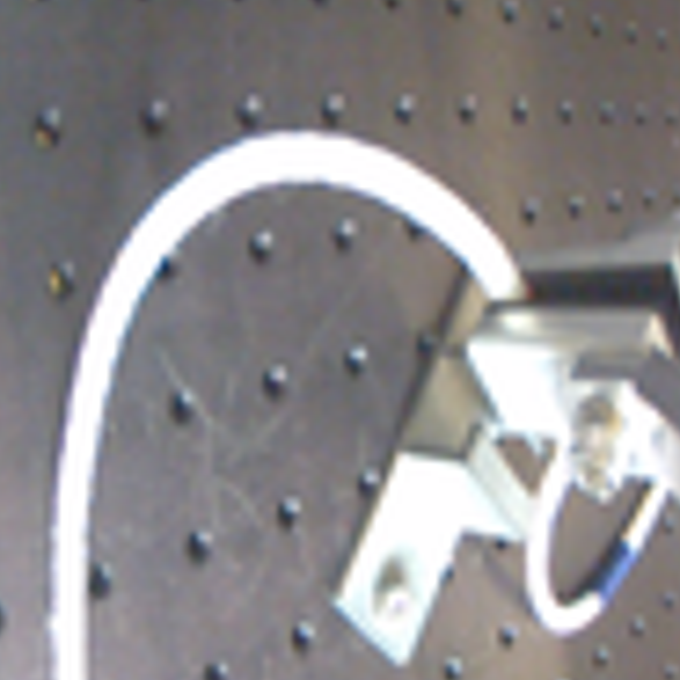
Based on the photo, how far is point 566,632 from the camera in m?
0.246

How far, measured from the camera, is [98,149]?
15.7cm

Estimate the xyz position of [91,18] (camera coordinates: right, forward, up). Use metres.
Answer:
(-0.053, 0.156, 0.052)

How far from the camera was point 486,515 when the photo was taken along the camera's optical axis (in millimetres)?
196

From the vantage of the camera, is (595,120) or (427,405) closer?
(427,405)

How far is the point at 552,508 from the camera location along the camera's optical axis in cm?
23.9

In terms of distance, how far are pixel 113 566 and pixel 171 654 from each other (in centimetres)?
2.1

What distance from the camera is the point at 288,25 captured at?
185 millimetres

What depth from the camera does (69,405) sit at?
0.153 metres

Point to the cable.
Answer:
[113,288]

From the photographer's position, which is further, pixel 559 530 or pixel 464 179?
pixel 559 530

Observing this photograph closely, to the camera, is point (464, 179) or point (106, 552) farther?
point (464, 179)

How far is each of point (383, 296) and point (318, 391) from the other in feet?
0.089

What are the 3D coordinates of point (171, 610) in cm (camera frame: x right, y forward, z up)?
(-3.7, 16.6, -4.5)

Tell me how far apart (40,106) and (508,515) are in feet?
0.428

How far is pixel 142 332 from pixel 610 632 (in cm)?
18.9

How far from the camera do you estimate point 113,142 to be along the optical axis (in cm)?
15.9

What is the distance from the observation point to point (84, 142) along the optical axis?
155 millimetres
